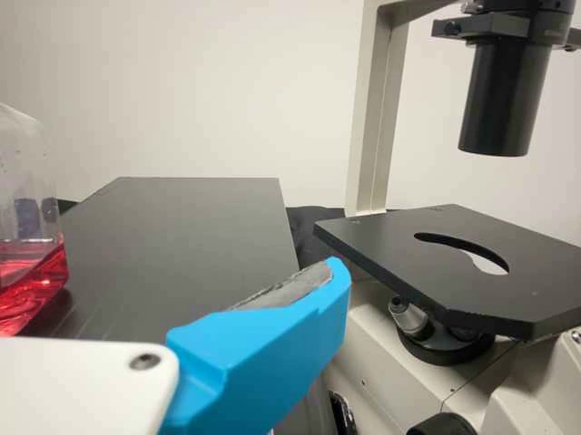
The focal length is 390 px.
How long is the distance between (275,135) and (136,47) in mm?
357

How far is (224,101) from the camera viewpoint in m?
0.919

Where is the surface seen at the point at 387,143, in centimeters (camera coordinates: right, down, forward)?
(10.2, -7.8, 42.0)

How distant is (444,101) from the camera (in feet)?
3.122

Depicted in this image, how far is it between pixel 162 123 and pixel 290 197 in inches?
13.79

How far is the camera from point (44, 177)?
0.840ft

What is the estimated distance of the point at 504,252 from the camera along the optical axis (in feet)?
1.044

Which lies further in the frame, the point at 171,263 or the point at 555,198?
the point at 555,198

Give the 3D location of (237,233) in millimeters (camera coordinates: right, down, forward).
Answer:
(-55, 17, 406)

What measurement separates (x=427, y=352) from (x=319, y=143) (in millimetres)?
699

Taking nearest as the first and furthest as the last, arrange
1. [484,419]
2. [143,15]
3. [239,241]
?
1. [484,419]
2. [239,241]
3. [143,15]

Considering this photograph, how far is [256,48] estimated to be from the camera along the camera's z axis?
884 mm

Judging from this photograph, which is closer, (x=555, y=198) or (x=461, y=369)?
(x=461, y=369)

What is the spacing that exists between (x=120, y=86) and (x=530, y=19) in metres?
0.873

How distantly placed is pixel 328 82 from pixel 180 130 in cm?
36.3

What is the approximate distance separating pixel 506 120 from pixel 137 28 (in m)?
0.844

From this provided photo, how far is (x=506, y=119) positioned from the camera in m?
0.261

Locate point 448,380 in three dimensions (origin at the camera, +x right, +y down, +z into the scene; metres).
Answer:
(0.119, 0.124, 0.302)

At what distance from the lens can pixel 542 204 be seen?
1.036 meters

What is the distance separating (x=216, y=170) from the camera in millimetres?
971

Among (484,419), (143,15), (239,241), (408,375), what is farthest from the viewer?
(143,15)

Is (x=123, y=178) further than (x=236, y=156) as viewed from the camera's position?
No

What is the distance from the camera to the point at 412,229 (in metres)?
0.361
